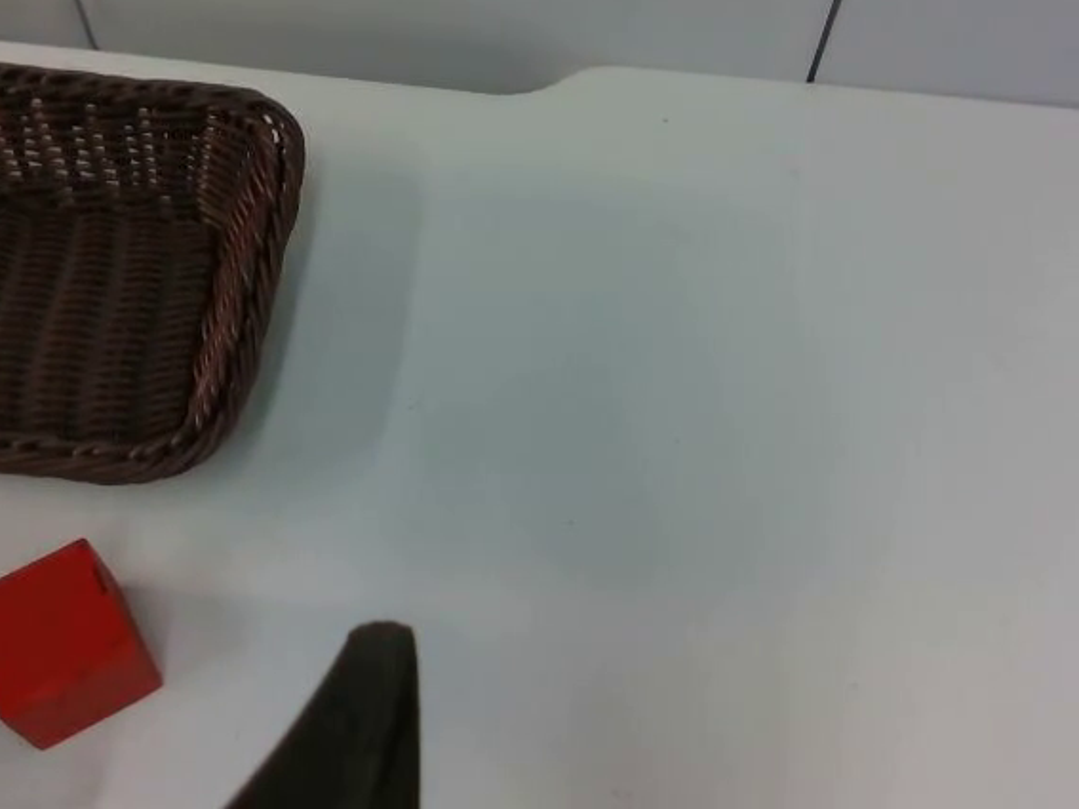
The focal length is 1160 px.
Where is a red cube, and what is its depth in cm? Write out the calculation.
Pixel: (61, 655)
Edge pixels: (17, 570), (93, 721)
Span in the image = √((93 - 17)² + (721 - 570)²) = 169 px
Real span ≈ 6.3 cm
Distance from the camera = focal length × real span / span in the image = 1160 × 6.3 / 169 = 43.2 cm
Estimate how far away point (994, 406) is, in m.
0.51
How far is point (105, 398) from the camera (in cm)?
49.5
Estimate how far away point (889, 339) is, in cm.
53.0
